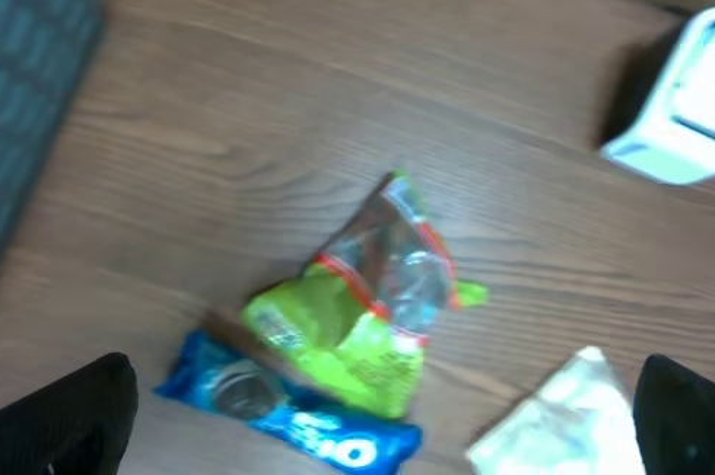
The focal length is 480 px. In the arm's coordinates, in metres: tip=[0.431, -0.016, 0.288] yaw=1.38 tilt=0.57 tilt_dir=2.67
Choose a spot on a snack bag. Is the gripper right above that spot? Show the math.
Snack bag: pixel (345, 316)
Spot straight below the gripper: (316, 289)
Error right in the image ≈ 0.021 m
Error up in the image ≈ -0.020 m
Image right, in the arm's axes = (cos(yaw), sin(yaw)) = (cos(1.38), sin(1.38)) = (0.190, 0.982)
Image up, in the arm's axes = (-sin(yaw), cos(yaw)) = (-0.982, 0.190)
Move = error right × image right + error up × image up = 0.021 × (0.190, 0.982) + (-0.020) × (-0.982, 0.190) = (0.024, 0.017) m
New position = tip + move = (0.431, -0.016) + (0.024, 0.017) = (0.455, 0.001) m
Distance to move = √(0.024² + 0.017²) = 0.029 m
Lined up (within 0.02 m)? 0.029 ≥ 0.02, so no
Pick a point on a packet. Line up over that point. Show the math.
Packet: pixel (219, 381)
Spot straight below the gripper: (316, 289)
Error right in the image ≈ -0.067 m
Error up in the image ≈ -0.064 m
Image right, in the arm's axes = (cos(yaw), sin(yaw)) = (cos(1.38), sin(1.38)) = (0.190, 0.982)
Image up, in the arm's axes = (-sin(yaw), cos(yaw)) = (-0.982, 0.190)
Move = error right × image right + error up × image up = -0.067 × (0.190, 0.982) + (-0.064) × (-0.982, 0.190) = (0.050, -0.078) m
New position = tip + move = (0.431, -0.016) + (0.050, -0.078) = (0.481, -0.094) m
Distance to move = √(0.050² + (-0.078)²) = 0.093 m
Lined up before moving (within 0.02 m)? 0.093 ≥ 0.02, so no
